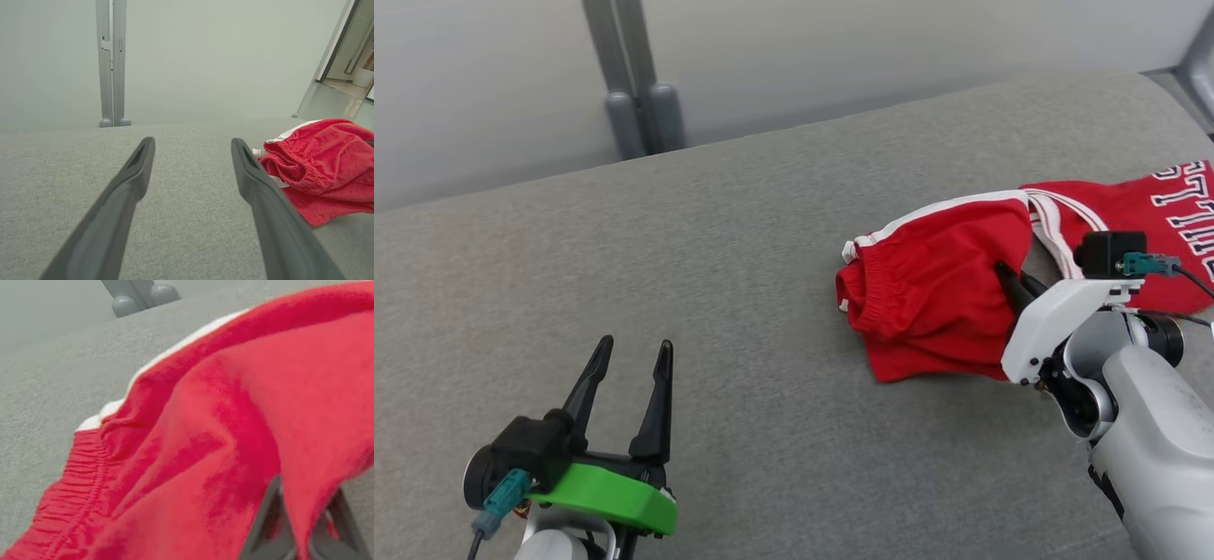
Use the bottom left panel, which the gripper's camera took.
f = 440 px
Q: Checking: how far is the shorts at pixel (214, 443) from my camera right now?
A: 11.3 centimetres
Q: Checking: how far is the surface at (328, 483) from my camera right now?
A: 8.4 centimetres
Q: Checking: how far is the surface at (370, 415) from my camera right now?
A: 9.1 centimetres
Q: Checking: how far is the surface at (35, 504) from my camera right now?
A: 28.2 centimetres
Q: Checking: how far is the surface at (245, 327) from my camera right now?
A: 13.4 centimetres
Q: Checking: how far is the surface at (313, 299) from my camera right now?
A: 11.9 centimetres
